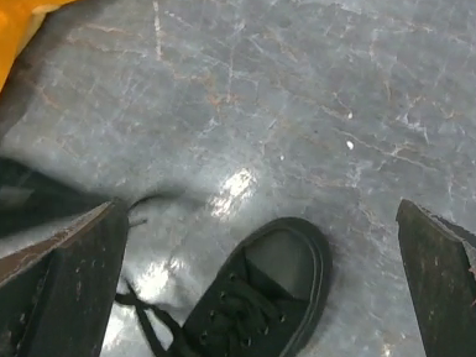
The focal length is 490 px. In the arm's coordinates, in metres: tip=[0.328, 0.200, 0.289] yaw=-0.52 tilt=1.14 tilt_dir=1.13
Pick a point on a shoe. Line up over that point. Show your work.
Shoe: at (257, 314)
Spot straight below the gripper: (320, 255)
Offset right in the picture ≈ -0.048 m
Offset up in the picture ≈ -0.043 m
Picture right, in the arm's axes = (cos(yaw), sin(yaw)) = (cos(-0.52), sin(-0.52)) = (0.868, -0.497)
Picture up, in the arm's axes = (-sin(yaw), cos(yaw)) = (0.497, 0.868)
Move = offset right × picture right + offset up × picture up = -0.048 × (0.868, -0.497) + (-0.043) × (0.497, 0.868) = (-0.063, -0.013) m
Target = tip + move = (0.328, 0.200) + (-0.063, -0.013) = (0.265, 0.187) m
Distance to move = √((-0.063)² + (-0.013)²) = 0.064 m
Lined up before moving (within 0.02 m)? 0.064 ≥ 0.02, so no
